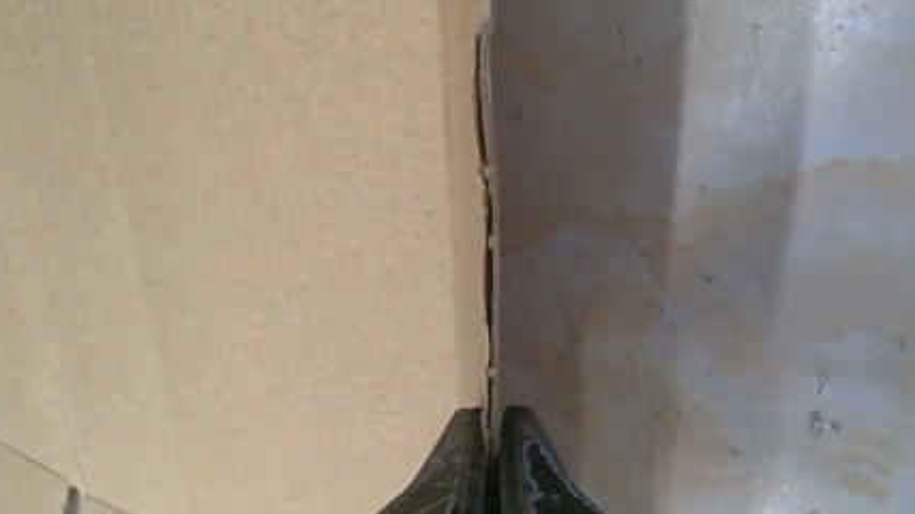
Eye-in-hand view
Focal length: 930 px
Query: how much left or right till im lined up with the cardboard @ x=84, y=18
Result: My estimate is 0.083 m left.
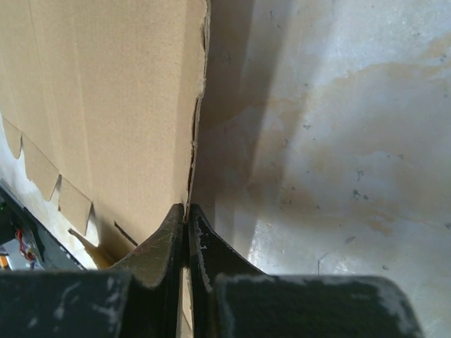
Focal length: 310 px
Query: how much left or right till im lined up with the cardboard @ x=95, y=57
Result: My estimate is 0.050 m left.
